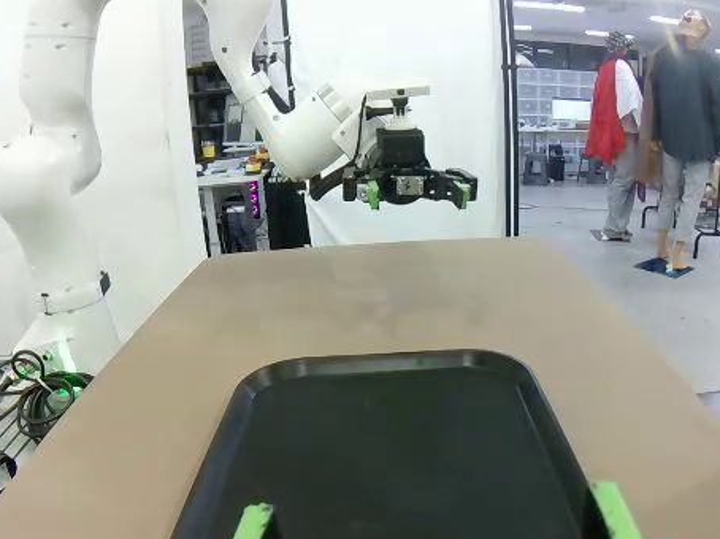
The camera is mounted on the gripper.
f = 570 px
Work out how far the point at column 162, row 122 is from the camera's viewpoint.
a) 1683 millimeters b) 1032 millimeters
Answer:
a) 1683 millimeters
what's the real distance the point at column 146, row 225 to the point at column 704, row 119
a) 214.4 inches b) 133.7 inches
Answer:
b) 133.7 inches
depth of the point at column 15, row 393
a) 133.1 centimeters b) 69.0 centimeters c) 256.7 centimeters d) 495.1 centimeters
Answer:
b) 69.0 centimeters
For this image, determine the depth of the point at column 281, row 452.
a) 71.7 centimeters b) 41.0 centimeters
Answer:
b) 41.0 centimeters
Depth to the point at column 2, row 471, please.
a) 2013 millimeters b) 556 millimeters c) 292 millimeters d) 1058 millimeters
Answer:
b) 556 millimeters
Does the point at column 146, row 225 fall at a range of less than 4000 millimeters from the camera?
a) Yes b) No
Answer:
a) Yes
